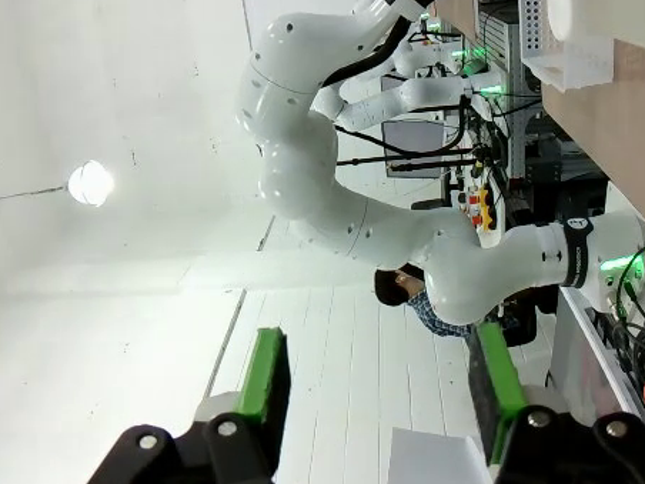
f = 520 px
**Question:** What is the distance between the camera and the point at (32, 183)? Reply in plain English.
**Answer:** Depth: 4.80 metres.

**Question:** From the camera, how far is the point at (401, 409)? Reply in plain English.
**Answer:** Maybe 2.73 metres.

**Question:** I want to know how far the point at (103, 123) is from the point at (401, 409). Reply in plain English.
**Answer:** I get 3.91 metres.

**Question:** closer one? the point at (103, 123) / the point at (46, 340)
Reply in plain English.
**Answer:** The point at (46, 340), it seems.

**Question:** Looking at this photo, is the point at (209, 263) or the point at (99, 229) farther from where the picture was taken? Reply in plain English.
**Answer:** I think the point at (99, 229).

